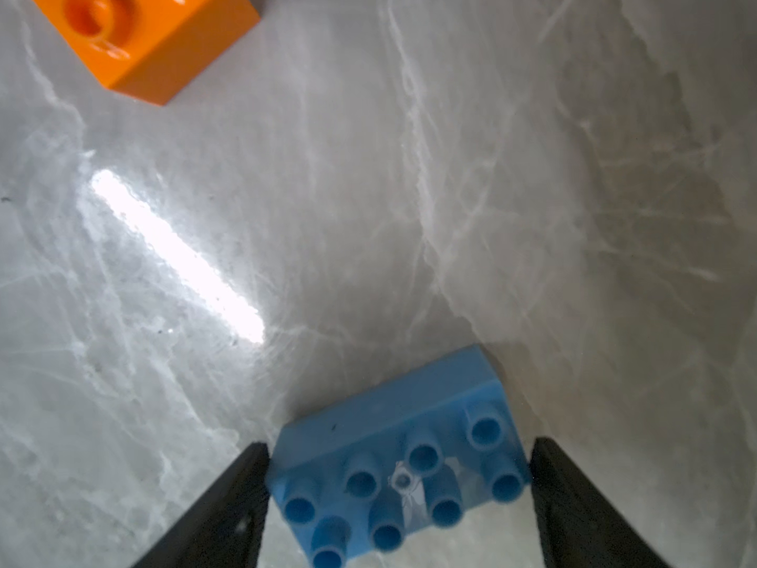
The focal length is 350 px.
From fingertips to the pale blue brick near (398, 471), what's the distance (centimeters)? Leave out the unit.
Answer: 0.7
